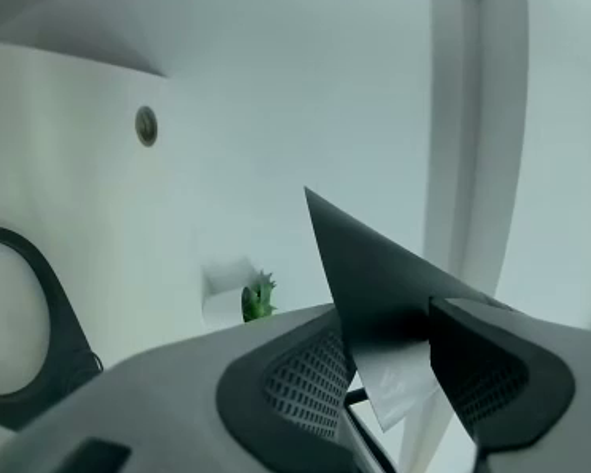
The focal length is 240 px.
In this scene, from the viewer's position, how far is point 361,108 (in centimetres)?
43.5

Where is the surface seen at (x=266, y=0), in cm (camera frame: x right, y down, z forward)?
(-9.5, -42.9, 33.8)

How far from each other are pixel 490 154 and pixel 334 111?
378 mm

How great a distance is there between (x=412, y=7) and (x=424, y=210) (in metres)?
0.502

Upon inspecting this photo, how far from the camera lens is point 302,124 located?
1.485ft

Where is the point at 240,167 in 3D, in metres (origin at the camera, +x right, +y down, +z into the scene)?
(-0.115, -0.135, 0.492)

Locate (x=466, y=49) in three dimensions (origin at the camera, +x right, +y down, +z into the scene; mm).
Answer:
(373, -436, 350)

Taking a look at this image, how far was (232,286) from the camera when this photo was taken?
627mm

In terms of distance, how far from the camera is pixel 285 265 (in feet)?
1.994

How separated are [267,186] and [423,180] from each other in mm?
368

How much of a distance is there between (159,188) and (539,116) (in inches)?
31.95

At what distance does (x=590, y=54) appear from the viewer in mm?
168

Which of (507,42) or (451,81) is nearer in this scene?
(507,42)

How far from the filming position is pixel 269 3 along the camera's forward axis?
1.119ft

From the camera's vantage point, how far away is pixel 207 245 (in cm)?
57.0

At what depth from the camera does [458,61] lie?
367 mm

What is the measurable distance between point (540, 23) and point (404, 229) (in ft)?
1.942

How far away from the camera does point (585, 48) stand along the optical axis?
16.6cm

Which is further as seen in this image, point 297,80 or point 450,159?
point 450,159

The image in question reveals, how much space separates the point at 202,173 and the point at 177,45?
25.6cm

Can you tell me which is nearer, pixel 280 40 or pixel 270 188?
pixel 280 40
